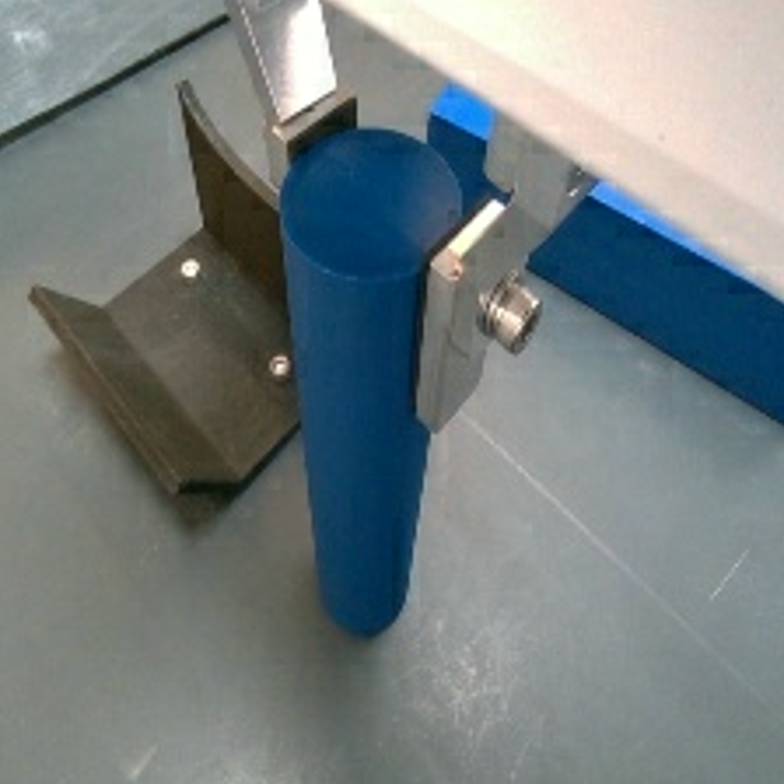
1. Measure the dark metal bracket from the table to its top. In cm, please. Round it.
6
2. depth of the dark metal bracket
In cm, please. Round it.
28
